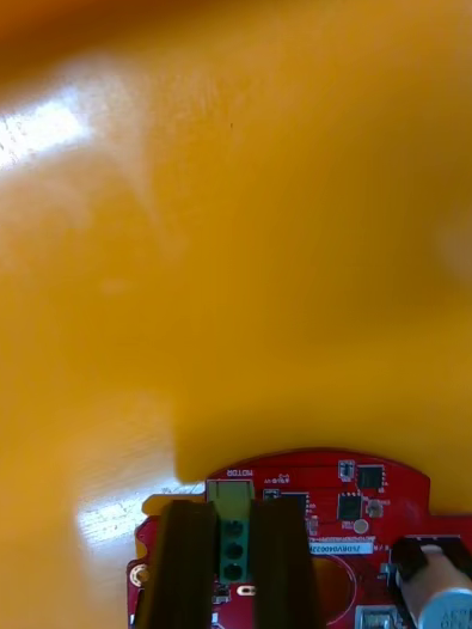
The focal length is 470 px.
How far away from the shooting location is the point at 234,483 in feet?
0.372

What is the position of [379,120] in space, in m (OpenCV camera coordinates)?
(0.028, -0.037, 0.088)

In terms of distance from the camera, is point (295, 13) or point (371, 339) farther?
point (371, 339)

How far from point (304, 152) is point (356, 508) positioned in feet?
0.274

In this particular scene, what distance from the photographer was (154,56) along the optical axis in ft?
0.271

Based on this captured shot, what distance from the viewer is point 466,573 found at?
0.353ft

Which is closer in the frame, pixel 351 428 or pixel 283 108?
pixel 283 108

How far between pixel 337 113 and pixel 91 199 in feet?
0.165

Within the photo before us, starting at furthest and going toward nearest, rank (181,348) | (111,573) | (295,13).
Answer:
(111,573) > (181,348) > (295,13)

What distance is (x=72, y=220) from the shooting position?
92mm

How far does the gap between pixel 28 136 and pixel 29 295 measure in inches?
1.25

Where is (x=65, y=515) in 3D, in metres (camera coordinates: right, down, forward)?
(-0.042, 0.050, 0.117)

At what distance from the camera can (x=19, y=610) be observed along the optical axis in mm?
127

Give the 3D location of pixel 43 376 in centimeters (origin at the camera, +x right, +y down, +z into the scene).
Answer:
(-4.2, 1.4, 10.4)

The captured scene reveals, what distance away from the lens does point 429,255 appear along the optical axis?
9.8cm

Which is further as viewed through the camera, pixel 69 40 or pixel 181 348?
pixel 181 348

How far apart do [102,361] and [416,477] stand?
0.259 ft

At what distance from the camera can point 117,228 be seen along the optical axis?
93 millimetres

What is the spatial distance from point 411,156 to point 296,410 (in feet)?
0.197

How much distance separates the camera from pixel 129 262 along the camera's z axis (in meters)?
0.096

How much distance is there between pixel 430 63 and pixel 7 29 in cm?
7.7

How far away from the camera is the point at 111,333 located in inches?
3.98

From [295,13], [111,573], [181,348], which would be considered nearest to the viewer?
[295,13]
